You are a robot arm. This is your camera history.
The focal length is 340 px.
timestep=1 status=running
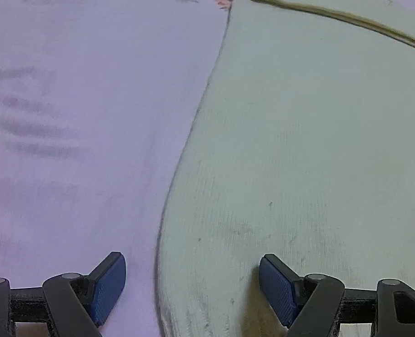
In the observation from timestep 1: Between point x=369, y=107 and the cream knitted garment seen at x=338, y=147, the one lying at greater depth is point x=369, y=107.
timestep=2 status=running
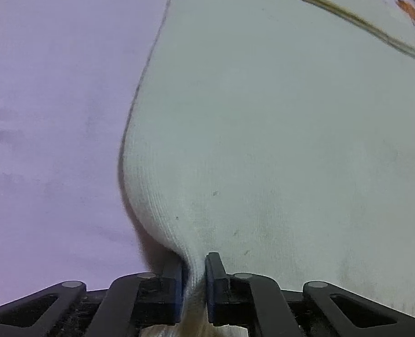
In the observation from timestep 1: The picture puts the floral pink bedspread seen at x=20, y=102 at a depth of 22 cm.
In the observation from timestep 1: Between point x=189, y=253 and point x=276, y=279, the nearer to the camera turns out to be point x=276, y=279.
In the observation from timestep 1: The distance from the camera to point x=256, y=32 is 31 cm.
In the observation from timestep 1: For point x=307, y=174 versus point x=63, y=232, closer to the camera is point x=63, y=232.
